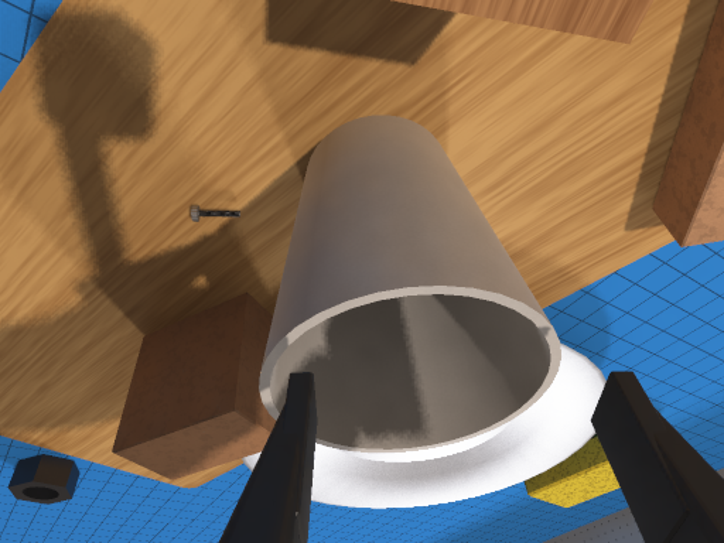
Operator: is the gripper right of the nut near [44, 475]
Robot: Yes.
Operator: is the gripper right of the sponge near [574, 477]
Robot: No.
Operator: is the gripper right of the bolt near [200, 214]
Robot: Yes.
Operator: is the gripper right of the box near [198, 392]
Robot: Yes.
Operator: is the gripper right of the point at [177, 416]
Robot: Yes.
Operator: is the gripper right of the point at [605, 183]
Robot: No.
